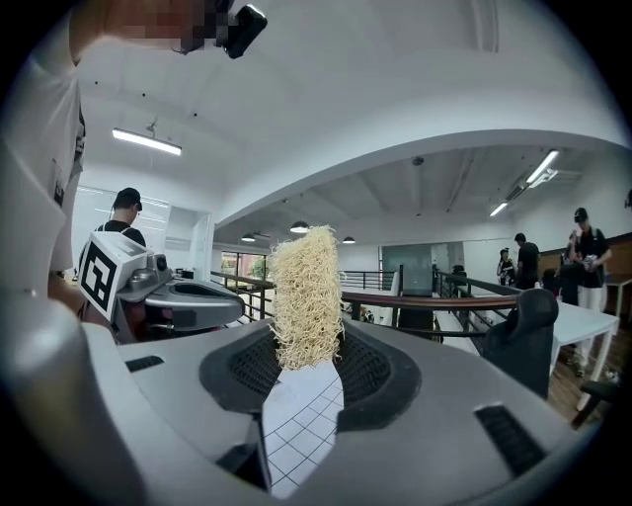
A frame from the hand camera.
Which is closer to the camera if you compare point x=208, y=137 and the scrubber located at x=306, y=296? The scrubber located at x=306, y=296 is in front.
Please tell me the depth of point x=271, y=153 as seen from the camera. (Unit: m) 1.984m.
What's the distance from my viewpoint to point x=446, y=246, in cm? The camera is 428.1cm from point x=446, y=246.
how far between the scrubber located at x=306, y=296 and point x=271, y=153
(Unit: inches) Estimated: 97.6in.
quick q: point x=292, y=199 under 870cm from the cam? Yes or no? Yes.
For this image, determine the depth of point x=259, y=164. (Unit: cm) Maybe 215.6cm.
